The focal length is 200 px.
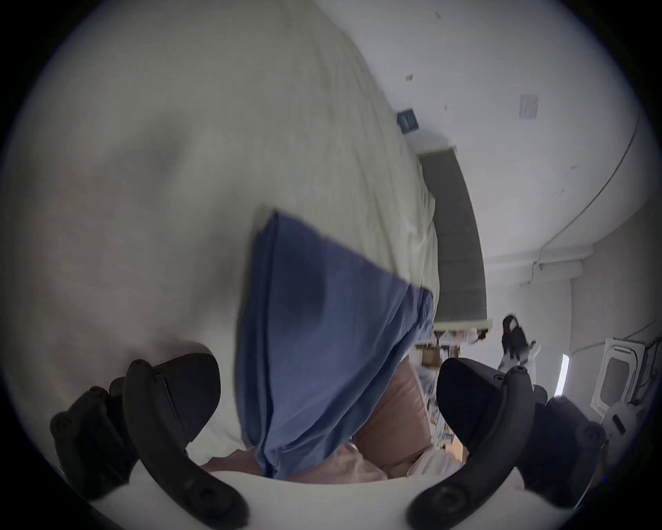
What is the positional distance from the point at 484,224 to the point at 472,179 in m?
1.106

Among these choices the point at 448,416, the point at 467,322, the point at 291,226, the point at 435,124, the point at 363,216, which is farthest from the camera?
the point at 435,124

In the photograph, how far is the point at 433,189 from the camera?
3.475 ft

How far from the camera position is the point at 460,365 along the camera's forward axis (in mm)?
63

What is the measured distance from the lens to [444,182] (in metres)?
1.029

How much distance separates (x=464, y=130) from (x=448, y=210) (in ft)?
2.156

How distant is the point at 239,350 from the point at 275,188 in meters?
0.113

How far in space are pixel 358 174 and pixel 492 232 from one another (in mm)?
3157

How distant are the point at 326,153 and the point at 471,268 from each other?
101.0 centimetres

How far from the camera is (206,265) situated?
0.091 meters

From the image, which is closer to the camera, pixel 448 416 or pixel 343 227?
pixel 448 416

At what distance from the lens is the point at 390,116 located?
600mm

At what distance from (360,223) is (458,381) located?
22.4 cm

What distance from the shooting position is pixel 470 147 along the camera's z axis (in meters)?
1.055

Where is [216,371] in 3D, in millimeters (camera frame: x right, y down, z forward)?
(-51, 47, 69)

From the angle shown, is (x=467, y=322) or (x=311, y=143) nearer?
(x=311, y=143)

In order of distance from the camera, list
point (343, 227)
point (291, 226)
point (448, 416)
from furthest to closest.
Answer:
point (343, 227) > point (291, 226) > point (448, 416)

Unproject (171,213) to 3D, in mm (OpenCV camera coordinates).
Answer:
(-79, -26, 73)

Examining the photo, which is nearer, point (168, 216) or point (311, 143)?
point (168, 216)

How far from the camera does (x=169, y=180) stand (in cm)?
7.0

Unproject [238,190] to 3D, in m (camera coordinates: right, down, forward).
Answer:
(-0.058, -0.047, 0.106)

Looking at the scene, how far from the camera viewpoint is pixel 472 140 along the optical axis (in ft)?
3.254

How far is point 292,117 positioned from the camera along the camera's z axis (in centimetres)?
14.4
